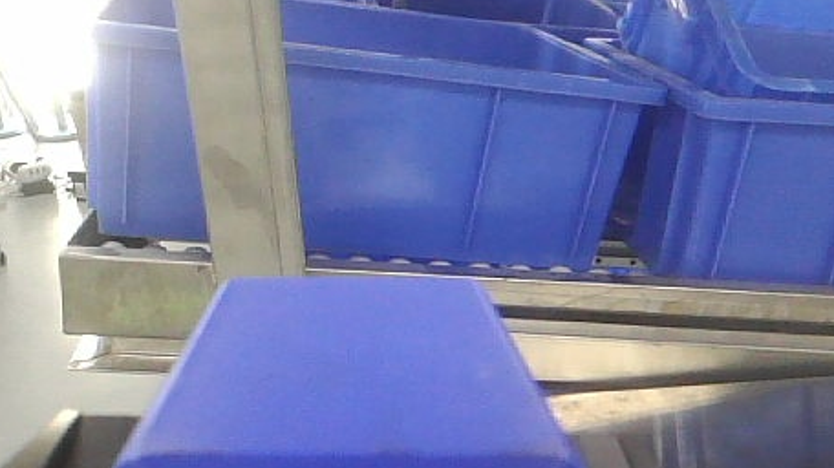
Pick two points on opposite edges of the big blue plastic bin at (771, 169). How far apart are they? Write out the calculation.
True size ≈ 14.7 cm
Endpoints: (765, 280), (775, 101)
Apparent size = √((775 - 765)² + (280 - 101)²) = 179 px
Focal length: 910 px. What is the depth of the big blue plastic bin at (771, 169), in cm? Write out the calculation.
Depth = focal length · true size / apparent size = 910 · 14.7 / 179 = 74.7 cm
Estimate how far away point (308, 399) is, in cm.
8.8
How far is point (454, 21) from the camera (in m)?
0.922
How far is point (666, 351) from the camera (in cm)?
70.0
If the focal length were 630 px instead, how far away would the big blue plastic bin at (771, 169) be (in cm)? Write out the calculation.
Depth = focal length · true size / apparent size = 630 · 14.7 / 179 = 51.7 cm
